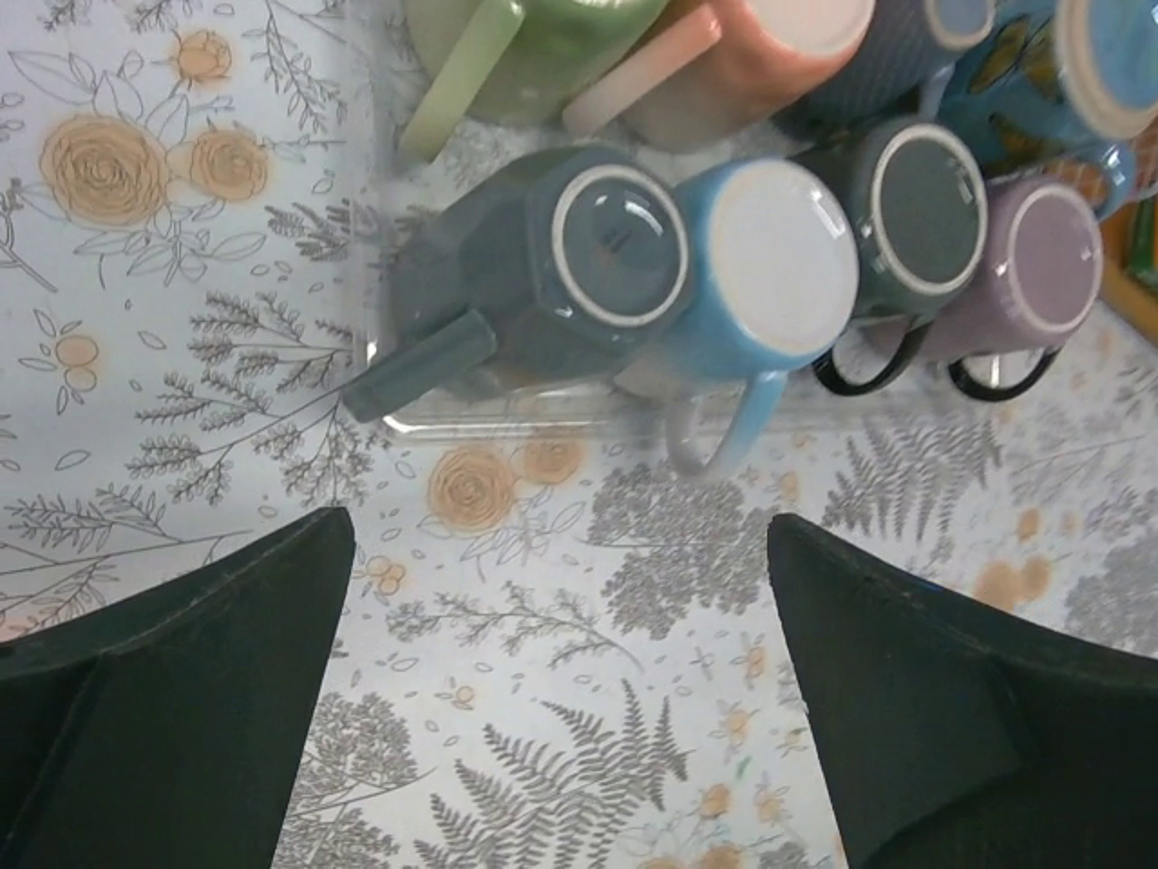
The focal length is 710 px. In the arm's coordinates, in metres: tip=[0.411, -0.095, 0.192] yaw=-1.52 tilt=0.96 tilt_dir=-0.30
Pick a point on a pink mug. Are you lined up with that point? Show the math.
Pink mug: at (717, 64)
Going straight down, the gripper lands at: (389, 483)
Error right in the picture ~ 0.107 m
Error up in the picture ~ 0.164 m
Picture right, in the arm's axes = (cos(yaw), sin(yaw)) = (cos(-1.52), sin(-1.52)) = (0.051, -0.999)
Picture up, in the arm's axes = (-sin(yaw), cos(yaw)) = (0.999, 0.051)
Move = error right * picture right + error up * picture up = 0.107 * (0.051, -0.999) + 0.164 * (0.999, 0.051) = (0.169, -0.099) m
Target = tip + move = (0.411, -0.095) + (0.169, -0.099) = (0.580, -0.194) m
Length of the move = sqrt(0.169**2 + (-0.099)**2) = 0.196 m
Lined up (within 0.02 m)? 0.196 >= 0.02, so no
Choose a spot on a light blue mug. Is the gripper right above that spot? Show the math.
Light blue mug: at (773, 248)
Going straight down, the gripper lands at: (389, 483)
Error right in the picture ~ 0.117 m
Error up in the picture ~ 0.088 m
Picture right, in the arm's axes = (cos(yaw), sin(yaw)) = (cos(-1.52), sin(-1.52)) = (0.051, -0.999)
Picture up, in the arm's axes = (-sin(yaw), cos(yaw)) = (0.999, 0.051)
Move = error right * picture right + error up * picture up = 0.117 * (0.051, -0.999) + 0.088 * (0.999, 0.051) = (0.094, -0.112) m
Target = tip + move = (0.411, -0.095) + (0.094, -0.112) = (0.505, -0.207) m
Length of the move = sqrt(0.094**2 + (-0.112)**2) = 0.146 m
Lined up (within 0.02 m)? 0.146 >= 0.02, so no
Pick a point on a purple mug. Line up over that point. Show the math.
Purple mug: at (1032, 294)
Going straight down, the gripper lands at: (389, 483)
Error right in the picture ~ 0.279 m
Error up in the picture ~ 0.088 m
Picture right, in the arm's axes = (cos(yaw), sin(yaw)) = (cos(-1.52), sin(-1.52)) = (0.051, -0.999)
Picture up, in the arm's axes = (-sin(yaw), cos(yaw)) = (0.999, 0.051)
Move = error right * picture right + error up * picture up = 0.279 * (0.051, -0.999) + 0.088 * (0.999, 0.051) = (0.102, -0.274) m
Target = tip + move = (0.411, -0.095) + (0.102, -0.274) = (0.513, -0.369) m
Length of the move = sqrt(0.102**2 + (-0.274)**2) = 0.292 m
Already lined up (within 0.02 m)? 0.292 >= 0.02, so no
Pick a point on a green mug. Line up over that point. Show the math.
Green mug: at (509, 62)
Going straight down, the gripper lands at: (389, 483)
Error right in the picture ~ 0.030 m
Error up in the picture ~ 0.158 m
Picture right, in the arm's axes = (cos(yaw), sin(yaw)) = (cos(-1.52), sin(-1.52)) = (0.051, -0.999)
Picture up, in the arm's axes = (-sin(yaw), cos(yaw)) = (0.999, 0.051)
Move = error right * picture right + error up * picture up = 0.030 * (0.051, -0.999) + 0.158 * (0.999, 0.051) = (0.159, -0.022) m
Target = tip + move = (0.411, -0.095) + (0.159, -0.022) = (0.570, -0.117) m
Length of the move = sqrt(0.159**2 + (-0.022)**2) = 0.161 m
Already lined up (within 0.02 m)? 0.161 >= 0.02, so no
